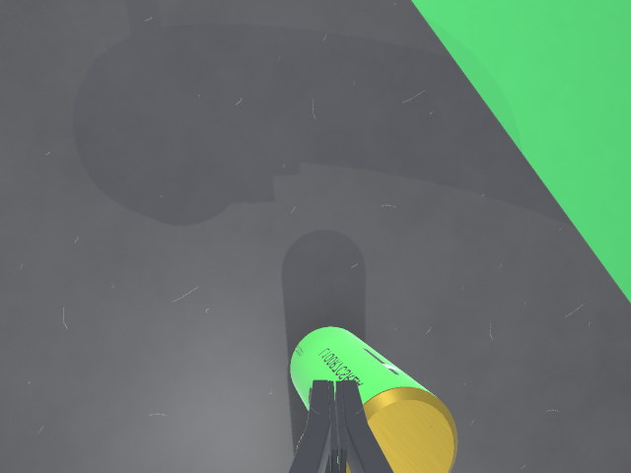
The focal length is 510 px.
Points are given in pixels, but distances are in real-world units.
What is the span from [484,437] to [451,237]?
0.150m

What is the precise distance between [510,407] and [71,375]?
0.998 feet

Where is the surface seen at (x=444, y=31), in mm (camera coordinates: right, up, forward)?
(290, 463, 1146)

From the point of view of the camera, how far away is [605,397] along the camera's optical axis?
0.397 meters

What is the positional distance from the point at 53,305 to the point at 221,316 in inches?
3.93

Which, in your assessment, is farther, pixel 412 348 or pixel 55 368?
pixel 412 348

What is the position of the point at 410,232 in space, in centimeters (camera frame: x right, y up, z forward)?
(6.7, 0.3, 35.6)

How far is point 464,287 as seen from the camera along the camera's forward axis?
0.366 metres

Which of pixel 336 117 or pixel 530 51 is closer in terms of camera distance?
pixel 336 117

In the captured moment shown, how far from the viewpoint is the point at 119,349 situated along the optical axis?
12.42 inches

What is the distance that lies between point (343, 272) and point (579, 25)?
3.927 ft

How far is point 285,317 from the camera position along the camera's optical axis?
0.338 meters

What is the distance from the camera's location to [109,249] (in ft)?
1.024

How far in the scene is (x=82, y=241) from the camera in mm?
309

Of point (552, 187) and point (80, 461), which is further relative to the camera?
point (552, 187)

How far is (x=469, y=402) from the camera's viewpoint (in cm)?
37.1

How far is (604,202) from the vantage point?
1.257 meters
